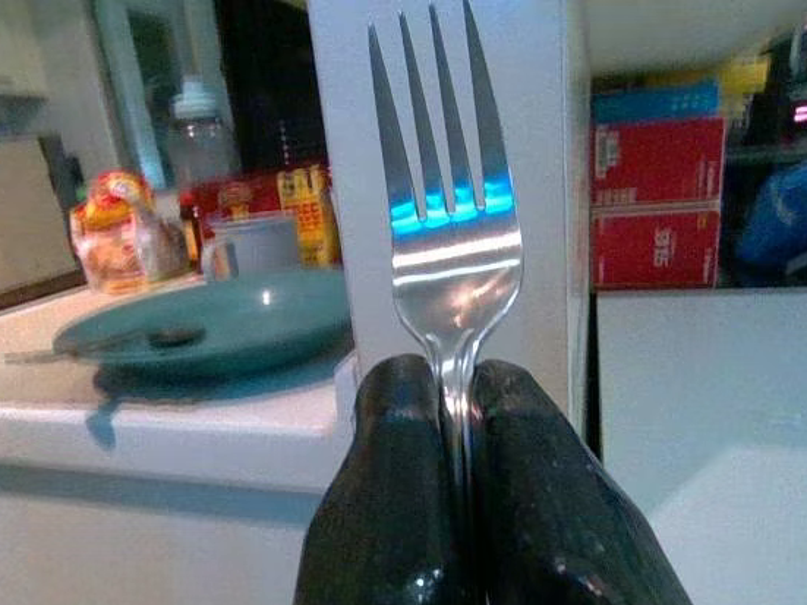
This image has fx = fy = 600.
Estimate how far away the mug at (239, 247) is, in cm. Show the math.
True size: about 8.6 cm
Edges: (202, 251), (296, 242)
Apparent size = sqrt((296 - 202)^2 + (251 - 242)^2) = 94 px
Distance = focal length * true size / apparent size = 600 * 8.6 / 94 = 54.9 cm
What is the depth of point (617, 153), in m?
0.708
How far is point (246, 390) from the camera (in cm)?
33.7
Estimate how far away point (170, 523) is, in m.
0.343
